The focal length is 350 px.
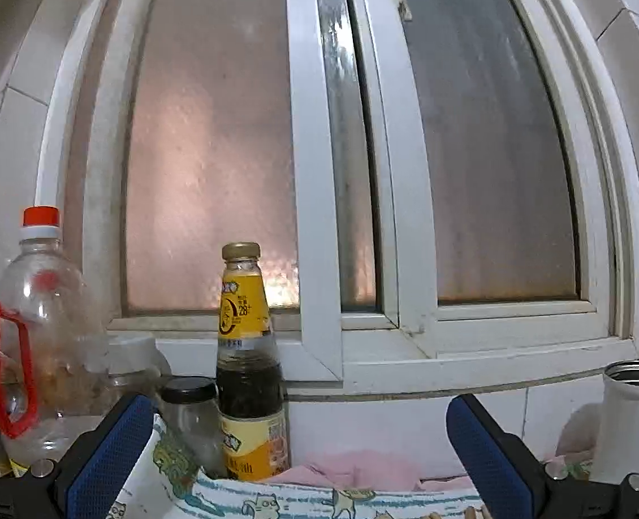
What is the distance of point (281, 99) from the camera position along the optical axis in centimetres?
38.4

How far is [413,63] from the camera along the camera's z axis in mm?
420

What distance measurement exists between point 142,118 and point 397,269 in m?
0.39

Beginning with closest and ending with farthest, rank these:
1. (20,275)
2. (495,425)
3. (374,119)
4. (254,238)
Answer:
(495,425) < (20,275) < (374,119) < (254,238)

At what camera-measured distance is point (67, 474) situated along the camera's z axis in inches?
2.10

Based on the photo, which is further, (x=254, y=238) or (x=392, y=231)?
(x=254, y=238)

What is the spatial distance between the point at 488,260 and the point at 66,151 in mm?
598

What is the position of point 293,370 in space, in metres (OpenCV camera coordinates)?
(-0.025, 0.108, 0.326)

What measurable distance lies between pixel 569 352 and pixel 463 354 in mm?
130

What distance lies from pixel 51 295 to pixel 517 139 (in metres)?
0.54

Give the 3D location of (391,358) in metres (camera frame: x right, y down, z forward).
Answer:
(0.073, 0.098, 0.335)

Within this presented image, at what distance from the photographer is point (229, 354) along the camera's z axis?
0.27m

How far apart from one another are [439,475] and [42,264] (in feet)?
1.32

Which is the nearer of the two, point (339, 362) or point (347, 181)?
point (339, 362)

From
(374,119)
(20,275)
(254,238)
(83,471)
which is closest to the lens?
(83,471)

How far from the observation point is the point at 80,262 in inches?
15.20

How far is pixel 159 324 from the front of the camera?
0.38 meters

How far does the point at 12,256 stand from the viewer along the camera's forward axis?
343 millimetres

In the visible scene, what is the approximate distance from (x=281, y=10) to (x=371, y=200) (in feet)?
0.97

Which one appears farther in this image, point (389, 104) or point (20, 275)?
point (389, 104)

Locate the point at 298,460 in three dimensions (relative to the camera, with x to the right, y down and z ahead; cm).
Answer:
(-1.9, 20.3, 31.0)

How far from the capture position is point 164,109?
40.7 cm

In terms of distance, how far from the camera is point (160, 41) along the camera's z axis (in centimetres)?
41.5
